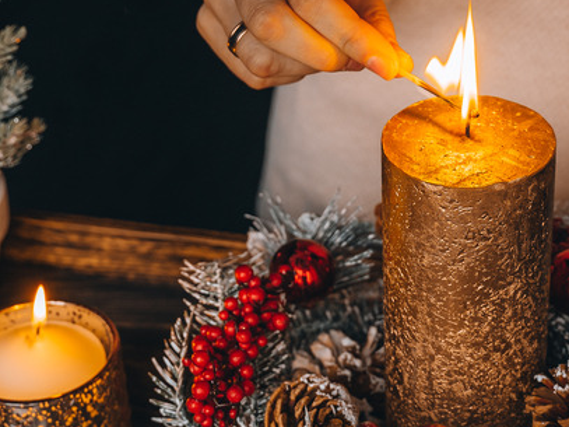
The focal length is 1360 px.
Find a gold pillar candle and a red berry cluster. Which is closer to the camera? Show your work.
Gold pillar candle: at (466, 265), depth ≈ 52.6 cm
Red berry cluster: at (232, 349), depth ≈ 62.9 cm
Compare the depths: 52.6 < 62.9
Closer to the camera: gold pillar candle
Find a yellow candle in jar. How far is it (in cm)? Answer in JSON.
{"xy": [38, 359], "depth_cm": 63.0}
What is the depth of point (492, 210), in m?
0.510
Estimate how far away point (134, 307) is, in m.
0.756
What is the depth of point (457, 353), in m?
0.553
